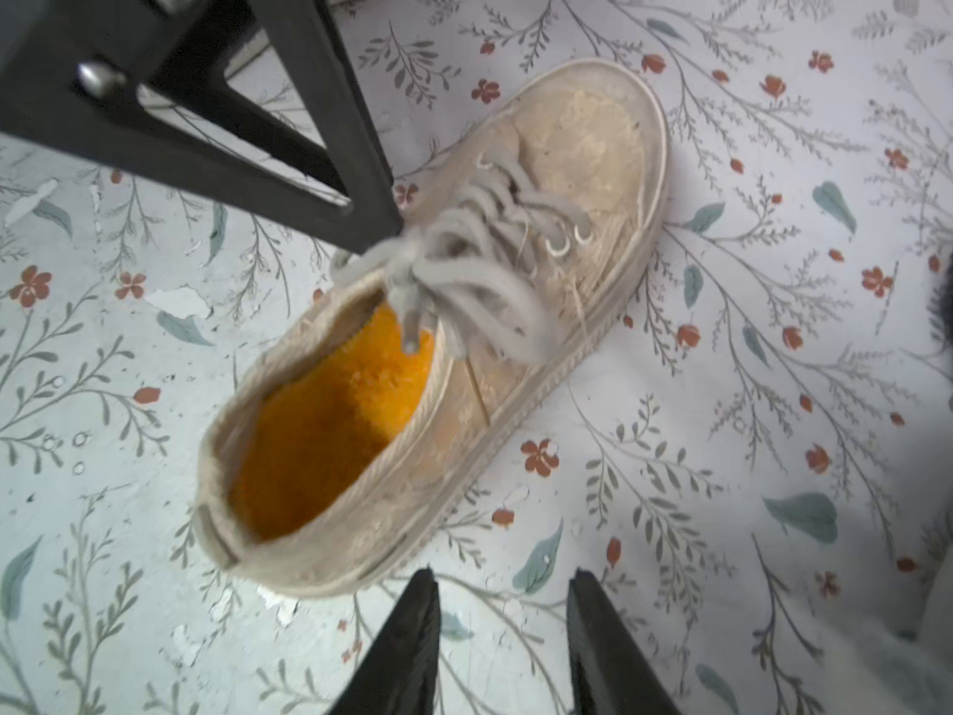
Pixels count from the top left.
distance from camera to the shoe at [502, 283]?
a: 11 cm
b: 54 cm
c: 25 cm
a

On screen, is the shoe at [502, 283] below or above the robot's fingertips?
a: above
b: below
a

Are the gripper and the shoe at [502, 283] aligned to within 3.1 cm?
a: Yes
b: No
b

